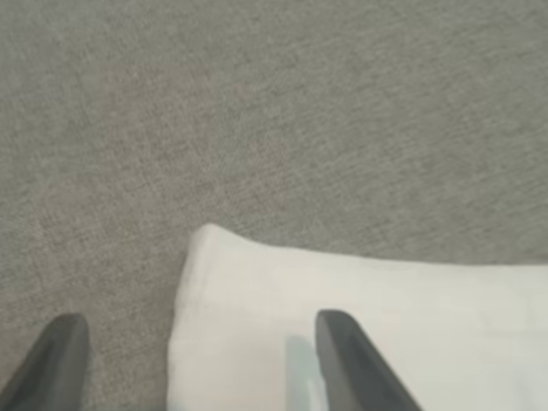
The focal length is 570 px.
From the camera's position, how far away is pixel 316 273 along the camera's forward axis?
0.443ft

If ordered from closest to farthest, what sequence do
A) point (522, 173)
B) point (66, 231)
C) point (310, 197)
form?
point (66, 231) < point (310, 197) < point (522, 173)

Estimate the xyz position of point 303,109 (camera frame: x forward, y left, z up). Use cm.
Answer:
(16.0, -0.7, 2.5)

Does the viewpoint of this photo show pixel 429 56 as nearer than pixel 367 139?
No

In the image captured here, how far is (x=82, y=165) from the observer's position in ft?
0.444

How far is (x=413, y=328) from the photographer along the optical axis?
13.8 cm

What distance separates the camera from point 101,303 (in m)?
0.119

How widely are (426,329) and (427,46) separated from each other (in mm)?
90

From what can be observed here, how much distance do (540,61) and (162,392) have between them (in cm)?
15.6

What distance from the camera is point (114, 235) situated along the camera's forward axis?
128 mm

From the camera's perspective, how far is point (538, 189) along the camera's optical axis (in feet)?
0.544

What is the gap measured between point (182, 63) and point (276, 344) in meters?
0.081

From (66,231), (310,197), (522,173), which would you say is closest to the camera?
(66,231)

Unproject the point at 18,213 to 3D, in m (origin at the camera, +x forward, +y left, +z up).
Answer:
(0.125, 0.057, -0.002)

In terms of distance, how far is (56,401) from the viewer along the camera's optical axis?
0.255 feet

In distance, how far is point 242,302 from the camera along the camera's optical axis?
127mm

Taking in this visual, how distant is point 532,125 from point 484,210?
3.7cm

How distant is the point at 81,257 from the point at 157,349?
2.7 cm

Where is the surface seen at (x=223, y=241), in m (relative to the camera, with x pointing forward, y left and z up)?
(0.133, 0.012, -0.008)

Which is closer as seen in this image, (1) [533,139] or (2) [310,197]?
(2) [310,197]

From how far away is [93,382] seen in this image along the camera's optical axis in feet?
0.360

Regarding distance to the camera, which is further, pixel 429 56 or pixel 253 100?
pixel 429 56
